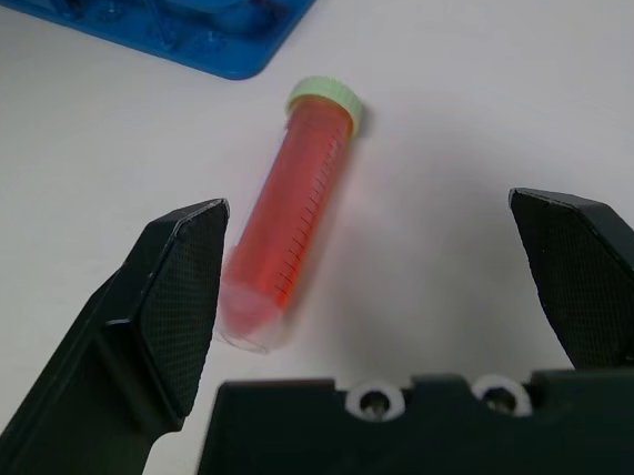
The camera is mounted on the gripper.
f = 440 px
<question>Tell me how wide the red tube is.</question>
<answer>About 0.026 m across.</answer>
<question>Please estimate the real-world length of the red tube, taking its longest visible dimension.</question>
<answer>About 0.117 m.</answer>
